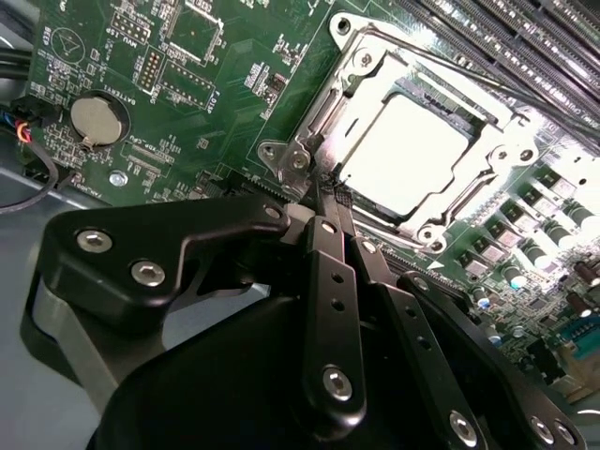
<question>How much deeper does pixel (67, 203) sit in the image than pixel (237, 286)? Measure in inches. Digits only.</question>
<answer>2.2</answer>
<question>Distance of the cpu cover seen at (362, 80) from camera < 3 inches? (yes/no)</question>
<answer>no</answer>
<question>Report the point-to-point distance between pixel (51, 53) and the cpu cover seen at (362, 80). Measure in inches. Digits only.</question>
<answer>4.7</answer>
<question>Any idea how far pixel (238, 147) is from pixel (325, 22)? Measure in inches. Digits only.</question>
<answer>2.3</answer>
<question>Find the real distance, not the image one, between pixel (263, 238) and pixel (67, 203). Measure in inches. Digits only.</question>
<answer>4.4</answer>
